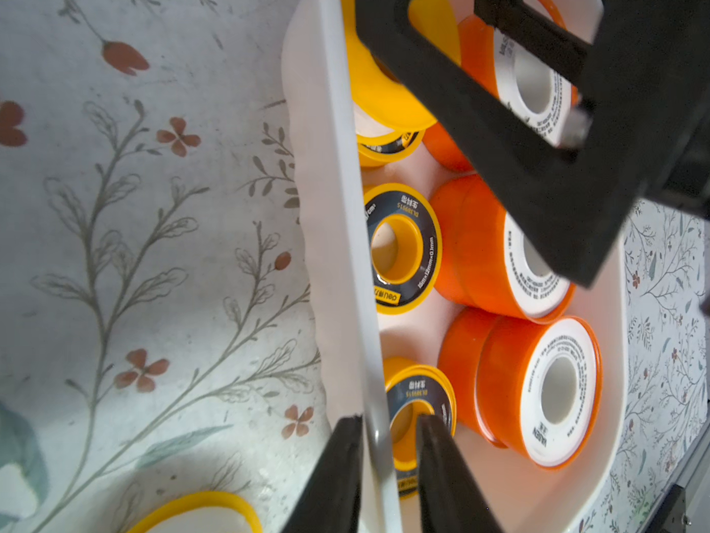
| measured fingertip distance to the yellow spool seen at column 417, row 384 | 6.0 cm |
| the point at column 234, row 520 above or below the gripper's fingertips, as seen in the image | below |
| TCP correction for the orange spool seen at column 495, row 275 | 4.1 cm right, 0.9 cm up |
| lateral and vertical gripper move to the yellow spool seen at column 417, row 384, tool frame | 0.8 cm right, 3.6 cm down |
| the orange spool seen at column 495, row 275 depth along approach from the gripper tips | 6.2 cm |
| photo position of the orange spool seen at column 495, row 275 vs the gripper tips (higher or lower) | higher |
